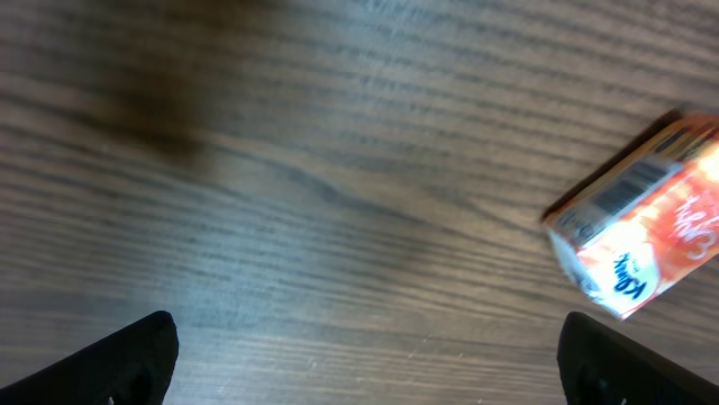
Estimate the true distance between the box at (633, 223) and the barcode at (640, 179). 0.018 metres
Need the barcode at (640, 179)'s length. 0.025 metres
